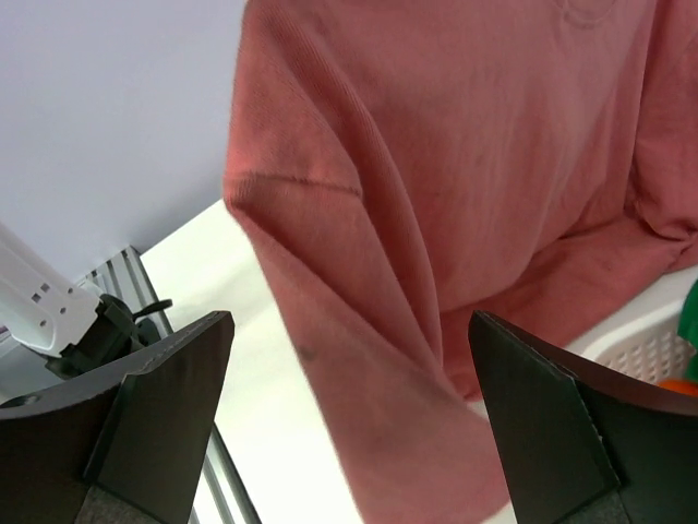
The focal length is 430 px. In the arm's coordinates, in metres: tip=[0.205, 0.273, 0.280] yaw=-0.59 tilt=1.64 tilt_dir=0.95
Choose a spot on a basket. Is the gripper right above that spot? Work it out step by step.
Basket: at (636, 341)
Going straight down, the gripper lands at: (462, 515)
Error right in the image ≈ 0.146 m
Error up in the image ≈ 0.076 m
Image right, in the arm's axes = (cos(yaw), sin(yaw)) = (cos(-0.59), sin(-0.59)) = (0.831, -0.556)
Image up, in the arm's axes = (-sin(yaw), cos(yaw)) = (0.556, 0.831)
Move = error right * image right + error up * image up = 0.146 * (0.831, -0.556) + 0.076 * (0.556, 0.831) = (0.164, -0.018) m
New position = tip + move = (0.205, 0.273) + (0.164, -0.018) = (0.369, 0.255) m
Distance to move = sqrt(0.164^2 + (-0.018)^2) = 0.165 m
Lined up (within 0.02 m)? 0.165 >= 0.02, so no
